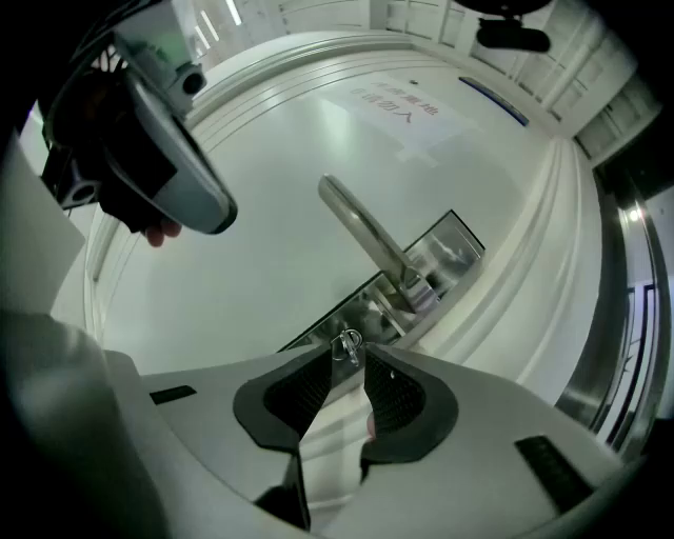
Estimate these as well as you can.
Operator: Give me the range from the camera to the key at (345, 343).
Robot: 15.3 cm
Operator: Work out how far point (217, 336) is from the camera's viewpoint.
Robot: 17.1 cm
Operator: Estimate the distance that separates point (475, 245) and the key at (345, 343).
Robot: 20.4 cm
Operator: In this image, which is closer: point (322, 167) or point (221, 199)?
Robot: point (221, 199)
